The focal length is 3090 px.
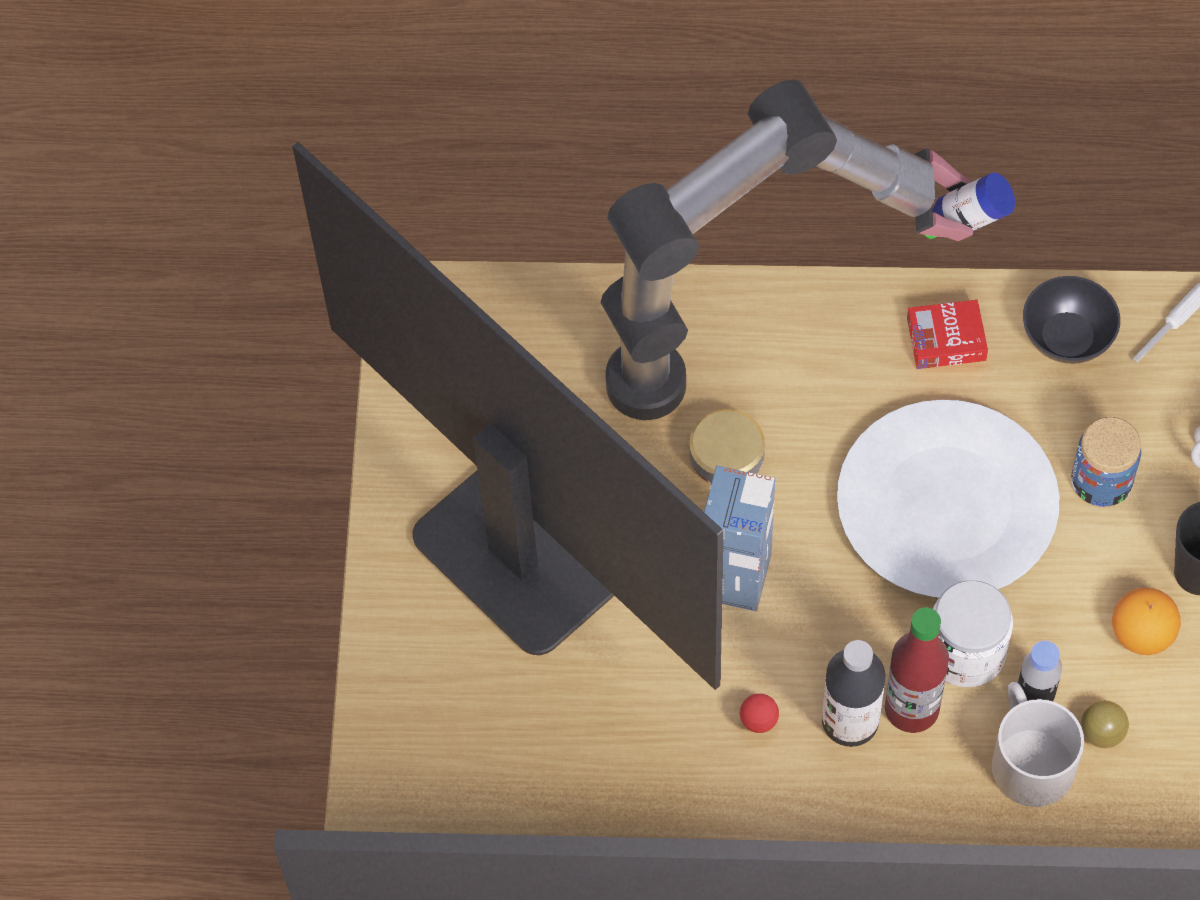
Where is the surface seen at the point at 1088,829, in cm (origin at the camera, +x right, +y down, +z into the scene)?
(52.1, 40.5, 330.0)

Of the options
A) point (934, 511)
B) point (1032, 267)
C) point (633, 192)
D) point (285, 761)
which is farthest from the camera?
point (1032, 267)

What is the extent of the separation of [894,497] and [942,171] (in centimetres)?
38.2

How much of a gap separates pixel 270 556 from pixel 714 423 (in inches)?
37.27

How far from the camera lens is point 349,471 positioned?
428.0 centimetres

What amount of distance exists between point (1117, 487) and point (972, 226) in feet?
1.152

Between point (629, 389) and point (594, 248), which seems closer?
point (629, 389)

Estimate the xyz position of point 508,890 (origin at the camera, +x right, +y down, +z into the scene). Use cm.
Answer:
(-9.2, 44.2, 310.4)

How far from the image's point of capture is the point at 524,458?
3207 millimetres

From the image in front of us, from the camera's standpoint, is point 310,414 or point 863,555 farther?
point 310,414

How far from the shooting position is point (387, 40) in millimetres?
4607

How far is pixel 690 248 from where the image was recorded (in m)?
3.252

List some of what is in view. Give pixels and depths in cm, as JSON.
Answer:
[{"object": "monitor", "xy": [529, 450], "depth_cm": 319.1}]

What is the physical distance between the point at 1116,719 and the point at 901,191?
2.084 ft

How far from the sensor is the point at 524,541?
11.040ft

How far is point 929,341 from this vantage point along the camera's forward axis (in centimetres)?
354.6

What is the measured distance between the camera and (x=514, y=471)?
10.534ft

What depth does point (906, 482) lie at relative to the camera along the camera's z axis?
11.449 feet
